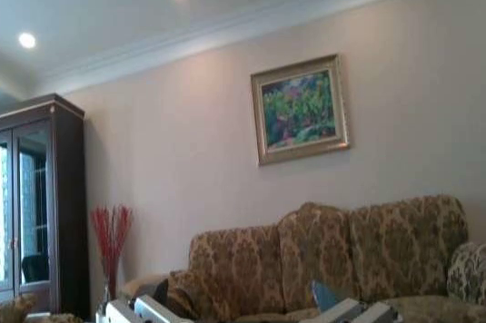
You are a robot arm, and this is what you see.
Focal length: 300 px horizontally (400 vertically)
Q1. Let's figure out how wide the framed painting near x=298, y=99 is. I need it in meters. Leave out the unit.
A1. 0.78

Q2. What distance separates the framed painting near x=298, y=99 from the camera (meters)? Leave out the unit.
A2. 2.67

